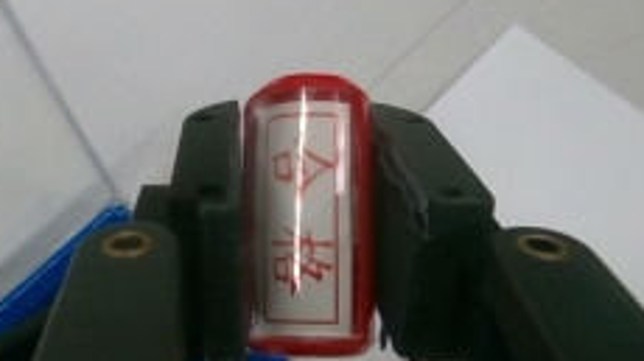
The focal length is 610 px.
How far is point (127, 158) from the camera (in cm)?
24.1
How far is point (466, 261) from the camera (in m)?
0.084
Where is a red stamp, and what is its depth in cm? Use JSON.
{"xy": [306, 225], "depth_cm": 10.0}
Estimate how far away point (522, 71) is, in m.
0.273
